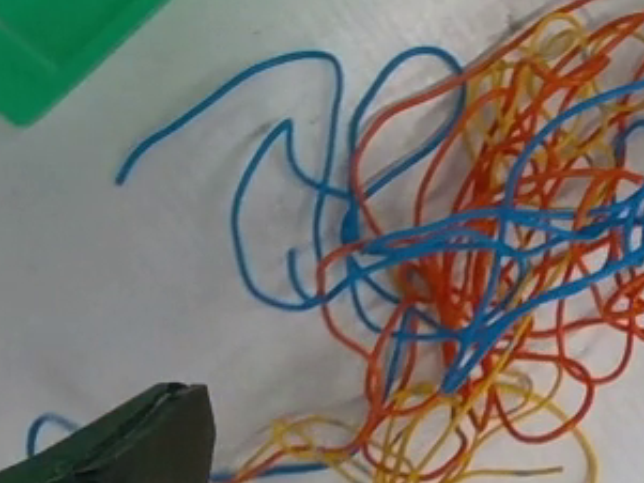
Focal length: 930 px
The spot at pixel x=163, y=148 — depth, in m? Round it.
0.25 m

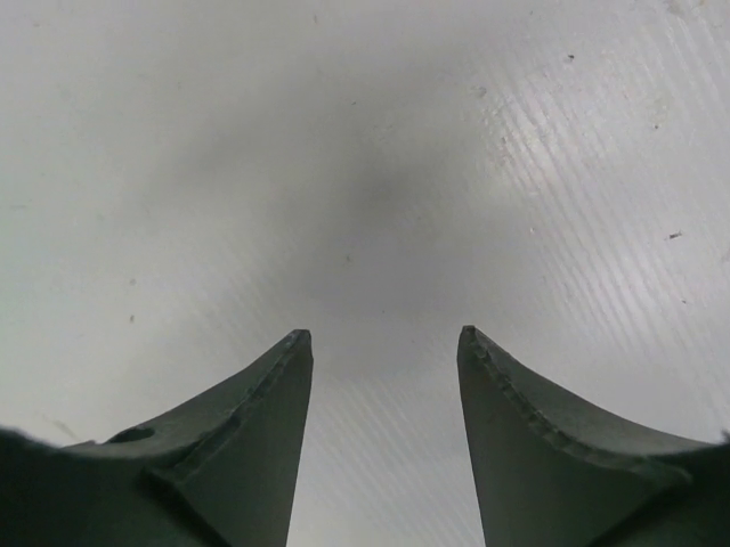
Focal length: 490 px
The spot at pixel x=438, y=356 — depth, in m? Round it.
0.19 m

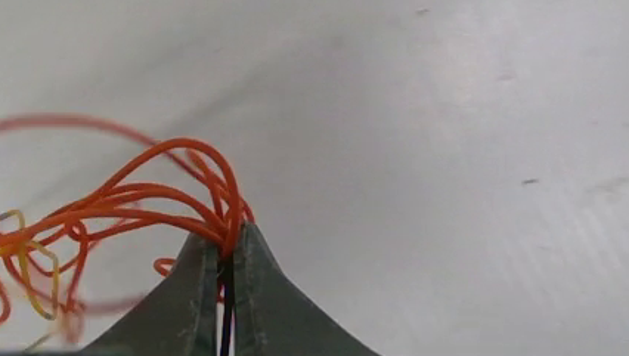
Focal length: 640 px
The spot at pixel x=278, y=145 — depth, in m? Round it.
0.24 m

